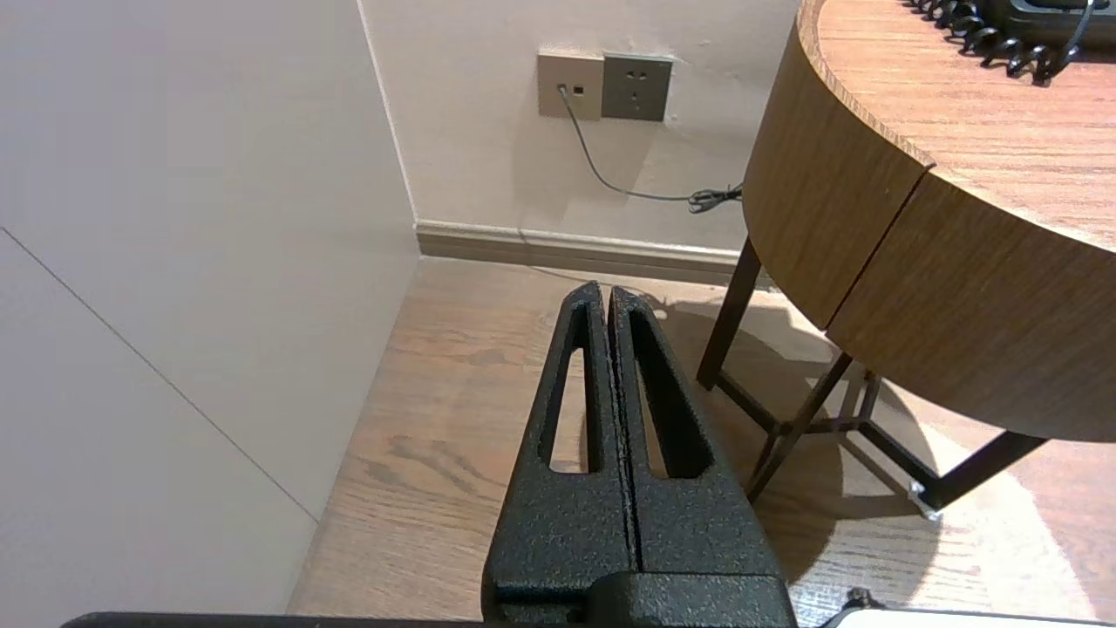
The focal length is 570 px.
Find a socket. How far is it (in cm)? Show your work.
Pixel: (637, 75)
Edge pixels: (603, 85), (668, 90)
Size in pixels = √((668 - 603)² + (90 - 85)²) = 65 px
True size ≈ 8.2 cm
Distance = focal length × true size / size in pixels = 570 × 8.2 / 65 = 71.9 cm
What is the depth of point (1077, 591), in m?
0.70
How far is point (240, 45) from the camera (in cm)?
50.0
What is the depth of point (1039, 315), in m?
0.30
